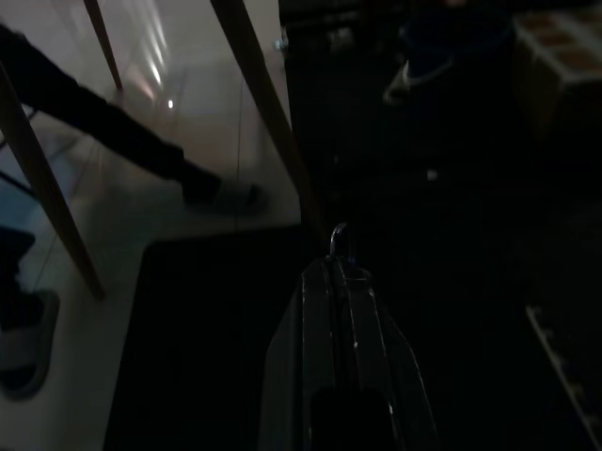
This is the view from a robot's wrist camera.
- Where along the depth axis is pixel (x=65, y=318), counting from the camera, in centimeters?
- about 95.9 cm
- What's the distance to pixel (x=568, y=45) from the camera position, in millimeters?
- about 901 mm
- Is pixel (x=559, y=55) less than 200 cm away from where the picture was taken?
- yes
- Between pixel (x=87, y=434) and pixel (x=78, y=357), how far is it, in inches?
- about 7.6 in
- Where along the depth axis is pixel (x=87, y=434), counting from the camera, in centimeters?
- about 78.3 cm
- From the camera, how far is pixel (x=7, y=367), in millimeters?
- about 840 mm
